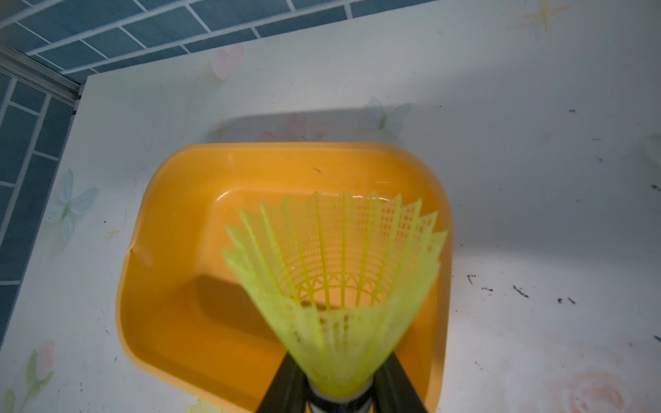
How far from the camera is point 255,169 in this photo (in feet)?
0.722

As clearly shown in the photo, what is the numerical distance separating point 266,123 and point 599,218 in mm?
305

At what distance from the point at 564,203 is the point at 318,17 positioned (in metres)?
0.301

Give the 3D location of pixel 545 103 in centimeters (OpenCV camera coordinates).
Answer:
(17.2, -8.3, 18.8)

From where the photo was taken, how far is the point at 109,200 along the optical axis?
1.094 feet

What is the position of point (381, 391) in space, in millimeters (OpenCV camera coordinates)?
(13, 45, 63)

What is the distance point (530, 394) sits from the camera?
0.499 feet

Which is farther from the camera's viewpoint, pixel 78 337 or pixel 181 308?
pixel 78 337

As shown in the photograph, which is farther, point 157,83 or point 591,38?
point 157,83

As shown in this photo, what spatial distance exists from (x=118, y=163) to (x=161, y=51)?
0.173 meters

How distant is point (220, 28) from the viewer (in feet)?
1.013

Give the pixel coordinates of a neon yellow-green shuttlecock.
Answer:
(337, 285)

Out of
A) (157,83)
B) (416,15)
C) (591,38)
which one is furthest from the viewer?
(157,83)

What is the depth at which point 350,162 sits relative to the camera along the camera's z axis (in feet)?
0.581

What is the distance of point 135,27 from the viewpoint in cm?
32.3

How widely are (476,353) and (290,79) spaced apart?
30.9cm

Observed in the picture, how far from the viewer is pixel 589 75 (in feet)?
0.599

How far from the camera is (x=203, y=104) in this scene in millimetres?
317
